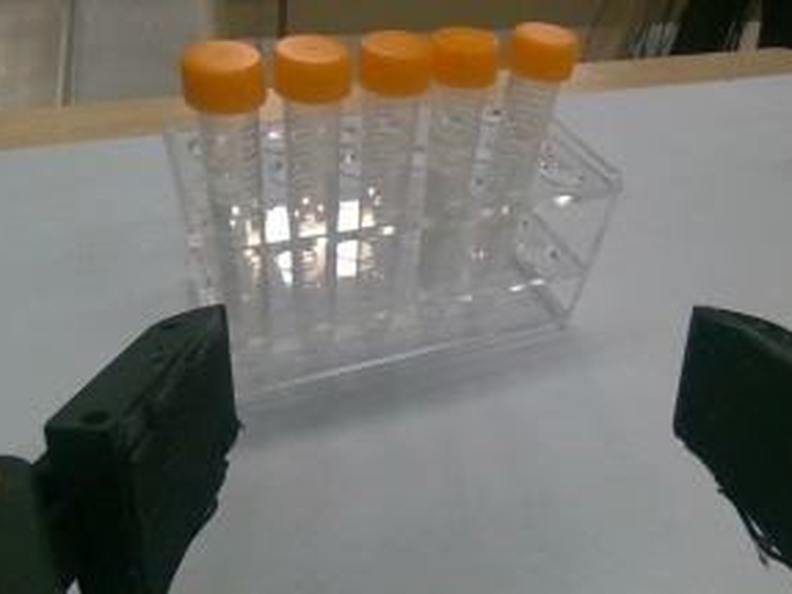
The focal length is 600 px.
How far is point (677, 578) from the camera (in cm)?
18.8
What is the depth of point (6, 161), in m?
0.33
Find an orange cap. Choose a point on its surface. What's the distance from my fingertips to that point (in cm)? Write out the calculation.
Where the fingertips would meet: at (447, 342), depth ≈ 11.2 cm
Orange cap: at (222, 64), depth ≈ 14.6 cm
Ahead = object depth - fingertip depth = 14.6 - 11.2 = 3.4 cm
Right of the fingertips ≈ -5.2 cm
Down from the fingertips ≈ -6.7 cm
Distance = √(ahead² + right² + down²) = √(3.4² + (-5.2)² + (-6.7)²) = 9.1 cm
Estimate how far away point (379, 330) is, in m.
0.23
